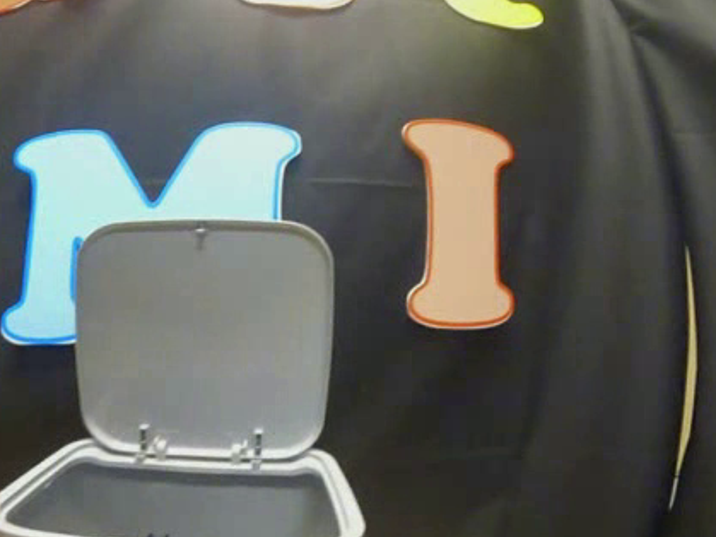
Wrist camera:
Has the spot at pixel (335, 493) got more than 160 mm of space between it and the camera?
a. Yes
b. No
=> a. Yes
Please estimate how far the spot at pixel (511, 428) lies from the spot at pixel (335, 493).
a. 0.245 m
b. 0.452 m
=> b. 0.452 m
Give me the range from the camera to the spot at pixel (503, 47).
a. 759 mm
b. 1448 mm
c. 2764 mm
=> a. 759 mm
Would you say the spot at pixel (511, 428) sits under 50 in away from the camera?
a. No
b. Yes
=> b. Yes
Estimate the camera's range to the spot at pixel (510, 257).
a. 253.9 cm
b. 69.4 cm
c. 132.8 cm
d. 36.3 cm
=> b. 69.4 cm
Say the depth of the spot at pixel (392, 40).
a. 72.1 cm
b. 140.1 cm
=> a. 72.1 cm
